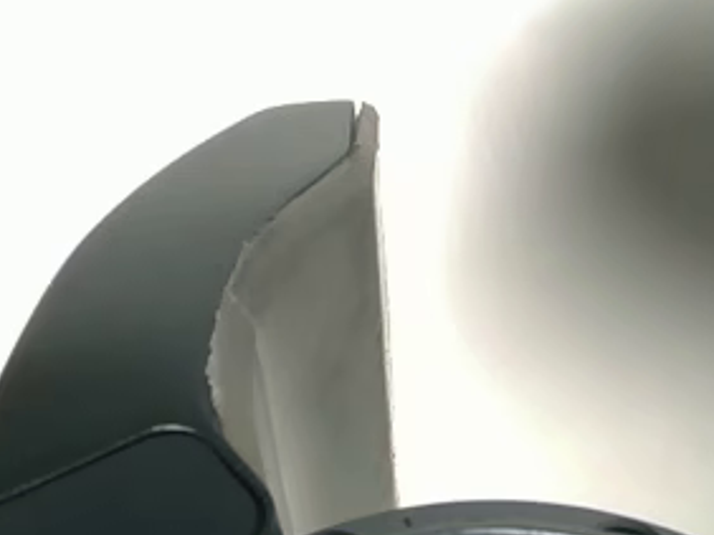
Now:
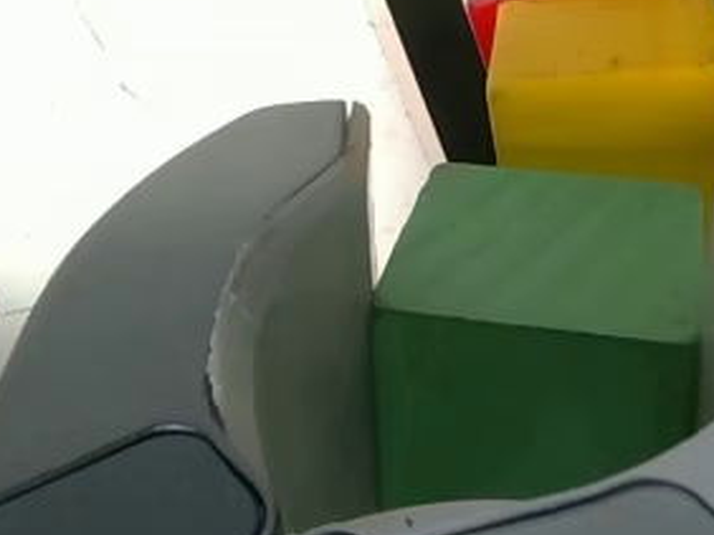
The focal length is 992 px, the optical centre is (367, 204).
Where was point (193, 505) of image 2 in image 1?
on the gripper
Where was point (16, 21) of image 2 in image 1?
out of view
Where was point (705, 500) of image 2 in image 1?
on the gripper
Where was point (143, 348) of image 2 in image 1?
on the gripper
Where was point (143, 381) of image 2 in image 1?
on the gripper
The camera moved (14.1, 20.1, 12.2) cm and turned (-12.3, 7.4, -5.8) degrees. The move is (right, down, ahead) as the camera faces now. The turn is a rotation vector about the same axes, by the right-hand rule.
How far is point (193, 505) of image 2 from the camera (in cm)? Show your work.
Same point in image 1: it moves with the camera, so can't triangulate
Depth ≈ 6.8 cm
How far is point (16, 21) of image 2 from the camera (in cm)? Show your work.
Same point in image 1: out of view, so can't triangulate
Depth ≈ 26.4 cm
